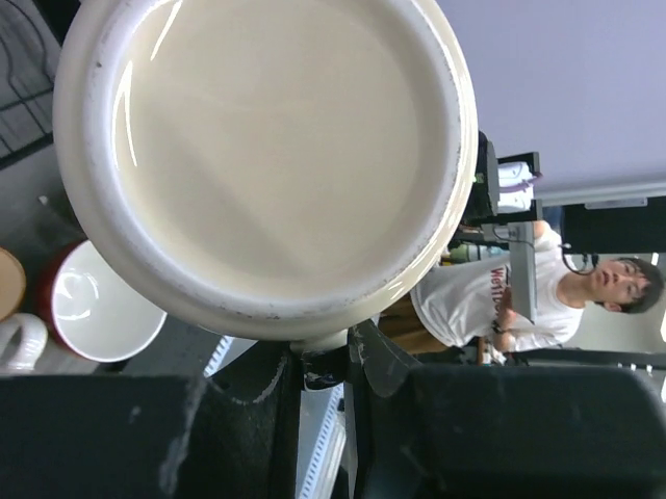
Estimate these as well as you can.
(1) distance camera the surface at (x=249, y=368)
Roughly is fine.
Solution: Approx. 0.08m
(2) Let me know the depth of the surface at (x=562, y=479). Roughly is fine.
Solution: Approx. 0.03m
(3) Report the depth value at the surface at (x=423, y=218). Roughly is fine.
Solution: Approx. 0.09m
